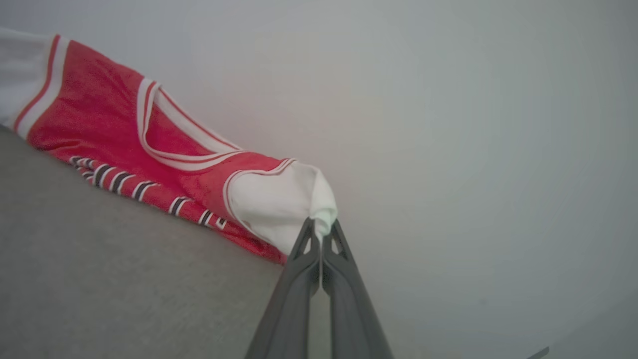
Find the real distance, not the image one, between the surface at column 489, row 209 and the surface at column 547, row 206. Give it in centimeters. 4.8 centimeters
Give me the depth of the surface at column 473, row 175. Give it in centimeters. 23.9 centimeters
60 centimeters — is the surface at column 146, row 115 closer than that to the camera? yes
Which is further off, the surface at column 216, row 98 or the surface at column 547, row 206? the surface at column 216, row 98
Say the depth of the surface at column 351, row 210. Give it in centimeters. 30.4 centimeters
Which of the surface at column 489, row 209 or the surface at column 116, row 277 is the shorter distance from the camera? the surface at column 116, row 277
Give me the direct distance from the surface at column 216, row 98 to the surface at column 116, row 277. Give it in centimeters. 22.4 centimeters
